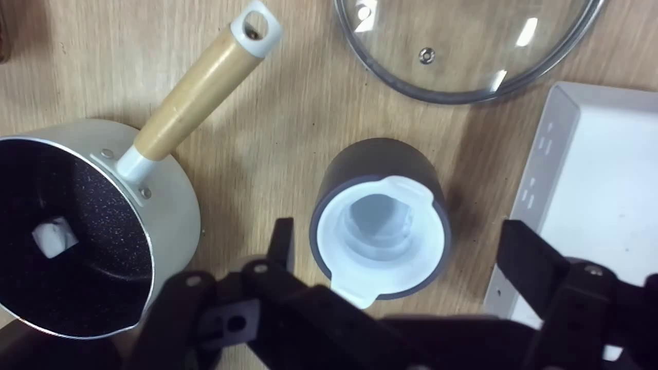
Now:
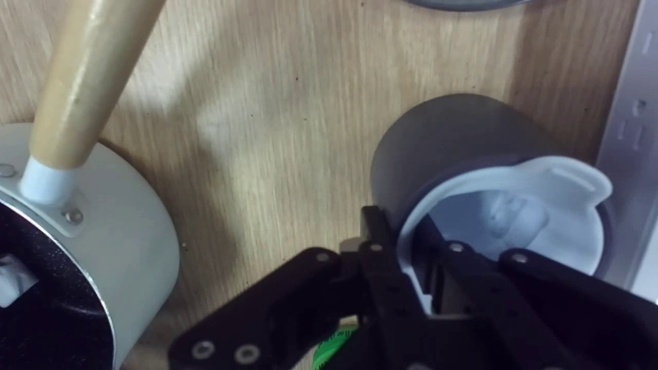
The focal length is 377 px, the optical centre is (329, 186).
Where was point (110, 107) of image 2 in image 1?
[197, 126]
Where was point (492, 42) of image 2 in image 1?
[448, 124]
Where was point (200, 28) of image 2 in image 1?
[253, 79]
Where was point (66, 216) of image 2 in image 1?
[141, 191]
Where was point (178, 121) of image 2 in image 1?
[221, 137]
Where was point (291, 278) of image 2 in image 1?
on the gripper
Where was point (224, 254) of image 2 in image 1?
[232, 243]
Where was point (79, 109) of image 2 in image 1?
[179, 125]
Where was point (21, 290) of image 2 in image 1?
[66, 246]
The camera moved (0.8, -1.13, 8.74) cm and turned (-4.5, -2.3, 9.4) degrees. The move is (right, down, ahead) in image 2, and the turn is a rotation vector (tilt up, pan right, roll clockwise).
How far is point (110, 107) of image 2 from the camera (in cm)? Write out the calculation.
In image 1: (197, 126)
Lens distortion: small
With the camera's turn undone = (197, 126) rotated by (4.5, 2.3, -9.4) degrees = (202, 118)
Disparity in x = 202 - 110 = 92 px
Pixels from centre = 202 - 329 = -127 px
Depth = (focal length · move right - pixels from centre · move ahead) / disparity = (377 · 0.8 - (-127) · 8.74) / 92 = (301.6 - (-1109.98)) / 92 = 1411.58 / 92 = 15.3 cm
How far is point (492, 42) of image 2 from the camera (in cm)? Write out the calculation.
In image 1: (448, 124)
Lens distortion: small
With the camera's turn undone = (448, 124) rotated by (4.5, 2.3, -9.4) degrees = (453, 72)
Disparity in x = 453 - 492 = -39 px
Pixels from centre = 453 - 329 = 124 px
Depth = (focal length · move right - pixels from centre · move ahead) / disparity = (377 · 0.8 - 124 · 8.74) / (-39) = (301.6 - 1083.76) / (-39) = -782.16 / (-39) = 20.1 cm
